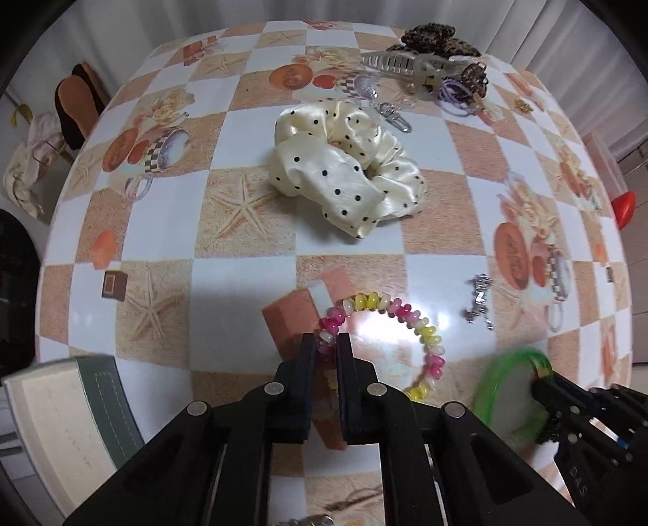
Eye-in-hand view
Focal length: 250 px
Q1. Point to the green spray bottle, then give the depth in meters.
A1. green spray bottle not found

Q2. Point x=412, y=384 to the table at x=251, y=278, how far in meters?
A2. 0.111 m

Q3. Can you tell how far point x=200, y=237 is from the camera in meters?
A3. 0.140 m

